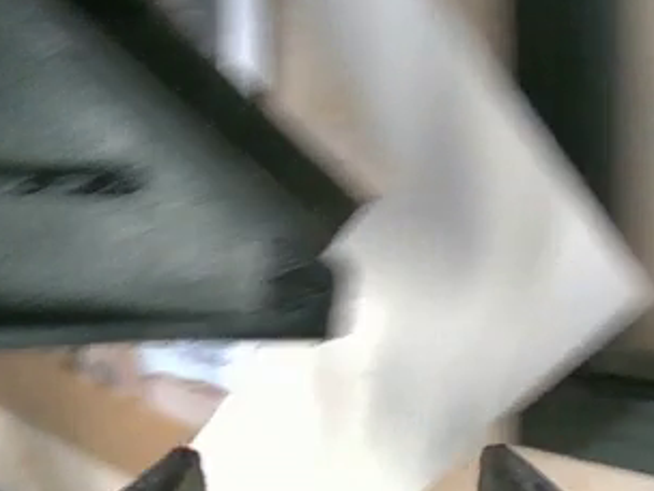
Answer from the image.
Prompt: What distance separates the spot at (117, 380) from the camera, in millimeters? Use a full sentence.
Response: In camera coordinates, the spot at (117, 380) has a depth of 342 millimetres.

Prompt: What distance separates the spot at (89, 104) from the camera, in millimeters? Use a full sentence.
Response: In camera coordinates, the spot at (89, 104) has a depth of 134 millimetres.

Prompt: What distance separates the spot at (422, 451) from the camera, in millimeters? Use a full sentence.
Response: In camera coordinates, the spot at (422, 451) has a depth of 227 millimetres.

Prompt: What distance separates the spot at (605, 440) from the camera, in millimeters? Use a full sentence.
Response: In camera coordinates, the spot at (605, 440) has a depth of 173 millimetres.

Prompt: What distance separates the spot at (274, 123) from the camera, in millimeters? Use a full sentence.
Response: In camera coordinates, the spot at (274, 123) has a depth of 184 millimetres.

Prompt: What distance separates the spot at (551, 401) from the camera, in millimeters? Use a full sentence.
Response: In camera coordinates, the spot at (551, 401) has a depth of 182 millimetres.

